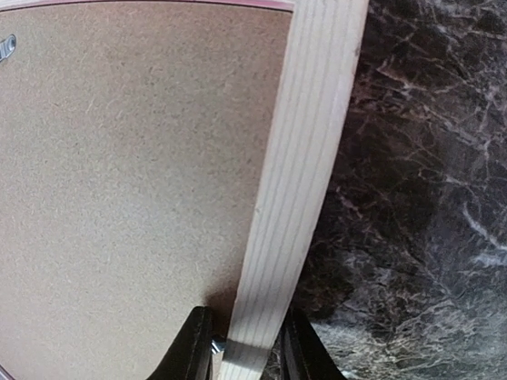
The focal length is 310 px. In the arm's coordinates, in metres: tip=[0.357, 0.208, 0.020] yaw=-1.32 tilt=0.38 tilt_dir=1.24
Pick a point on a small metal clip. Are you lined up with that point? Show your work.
Small metal clip: pixel (3, 50)
Going straight down, the gripper lands at: (247, 320)
Error right in the picture ≈ -0.111 m
Error up in the picture ≈ 0.097 m
Picture right, in the arm's axes = (cos(yaw), sin(yaw)) = (cos(-1.32), sin(-1.32)) = (0.248, -0.969)
Picture up, in the arm's axes = (-sin(yaw), cos(yaw)) = (0.969, 0.248)
Move = error right * picture right + error up * picture up = -0.111 * (0.248, -0.969) + 0.097 * (0.969, 0.248) = (0.066, 0.132) m
Target = tip + move = (0.357, 0.208) + (0.066, 0.132) = (0.423, 0.340) m
Distance to move = sqrt(0.066^2 + 0.132^2) = 0.148 m
Lined up (within 0.02 m)? 0.148 >= 0.02, so no
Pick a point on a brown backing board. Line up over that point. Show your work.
Brown backing board: pixel (115, 139)
Going straight down, the gripper lands at: (247, 320)
Error right in the picture ≈ -0.043 m
Error up in the picture ≈ 0.058 m
Picture right, in the arm's axes = (cos(yaw), sin(yaw)) = (cos(-1.32), sin(-1.32)) = (0.248, -0.969)
Picture up, in the arm's axes = (-sin(yaw), cos(yaw)) = (0.969, 0.248)
Move = error right * picture right + error up * picture up = -0.043 * (0.248, -0.969) + 0.058 * (0.969, 0.248) = (0.046, 0.056) m
Target = tip + move = (0.357, 0.208) + (0.046, 0.056) = (0.403, 0.264) m
Distance to move = sqrt(0.046^2 + 0.056^2) = 0.072 m
Already lined up (within 0.02 m)? 0.072 >= 0.02, so no
